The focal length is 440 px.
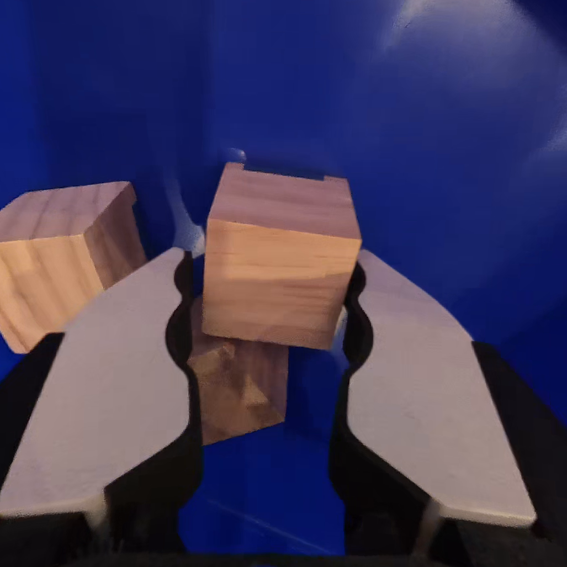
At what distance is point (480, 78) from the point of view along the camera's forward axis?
12.6 cm

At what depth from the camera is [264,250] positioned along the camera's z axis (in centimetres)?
11.1

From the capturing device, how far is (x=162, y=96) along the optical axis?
0.131m

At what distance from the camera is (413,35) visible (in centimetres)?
12.0

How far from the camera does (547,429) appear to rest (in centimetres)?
7.5

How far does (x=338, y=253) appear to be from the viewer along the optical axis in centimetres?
11.2

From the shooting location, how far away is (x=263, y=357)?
0.494ft

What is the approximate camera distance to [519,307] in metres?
0.168

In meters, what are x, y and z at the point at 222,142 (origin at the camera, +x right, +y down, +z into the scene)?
(-0.020, -0.044, 0.138)

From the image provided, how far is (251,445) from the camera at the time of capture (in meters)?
0.189

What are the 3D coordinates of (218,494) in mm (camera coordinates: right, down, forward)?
(-25, 79, 168)
